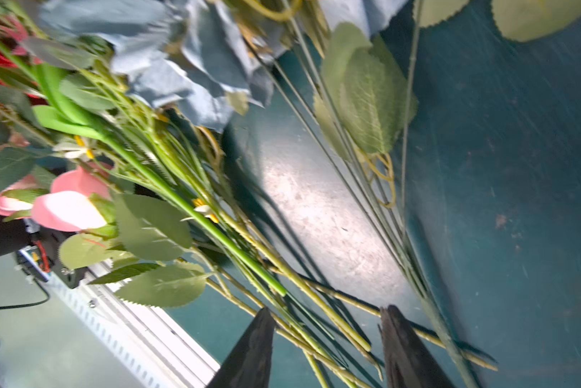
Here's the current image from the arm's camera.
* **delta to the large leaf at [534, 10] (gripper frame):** 0.103 m right, 0.109 m up, 0.080 m forward
